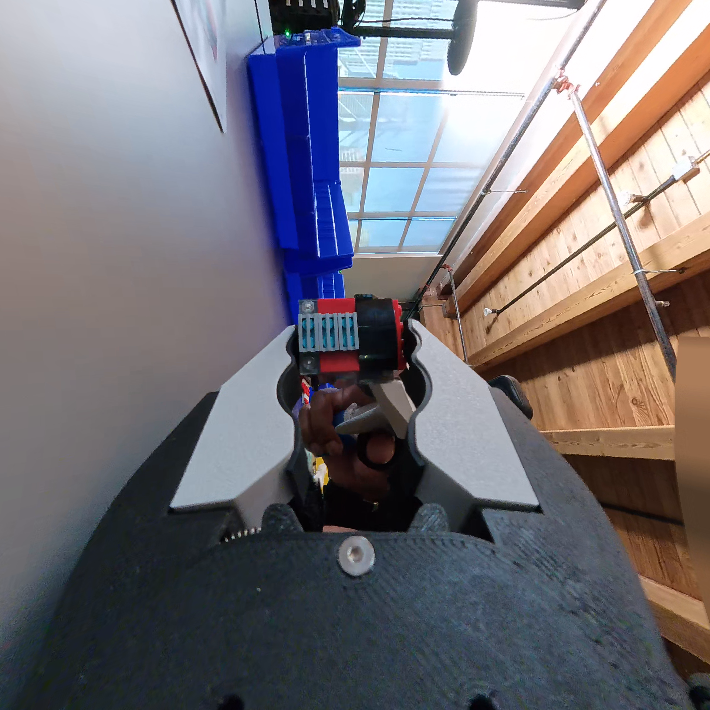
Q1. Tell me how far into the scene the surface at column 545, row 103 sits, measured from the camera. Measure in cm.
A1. 262.8 cm

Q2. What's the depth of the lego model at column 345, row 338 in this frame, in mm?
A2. 122 mm

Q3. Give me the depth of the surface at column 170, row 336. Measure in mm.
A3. 110 mm

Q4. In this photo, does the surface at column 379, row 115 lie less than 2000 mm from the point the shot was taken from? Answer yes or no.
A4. no

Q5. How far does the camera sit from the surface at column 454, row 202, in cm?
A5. 383.6 cm

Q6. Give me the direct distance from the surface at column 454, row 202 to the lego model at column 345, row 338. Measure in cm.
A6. 439.2 cm

